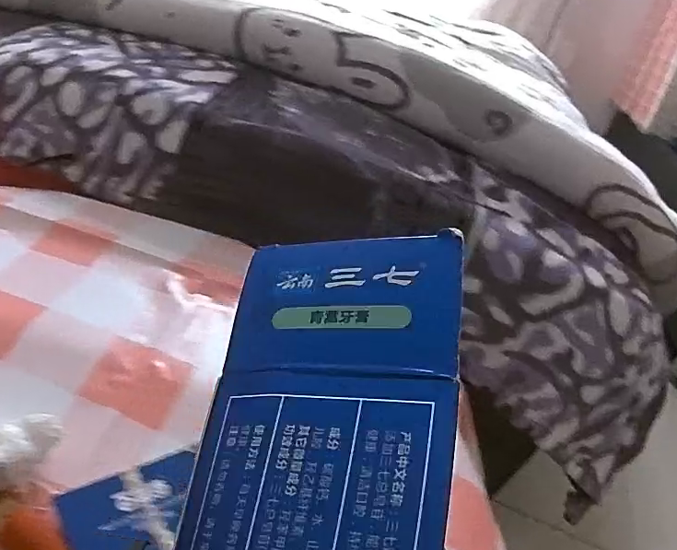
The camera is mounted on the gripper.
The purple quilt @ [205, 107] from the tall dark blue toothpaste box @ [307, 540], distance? 46.7 cm
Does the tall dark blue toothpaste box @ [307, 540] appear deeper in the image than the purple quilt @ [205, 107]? nope
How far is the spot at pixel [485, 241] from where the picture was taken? 48.4 cm
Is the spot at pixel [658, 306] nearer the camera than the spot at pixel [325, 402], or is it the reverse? the spot at pixel [325, 402]
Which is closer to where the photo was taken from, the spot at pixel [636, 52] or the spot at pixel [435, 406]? the spot at pixel [435, 406]
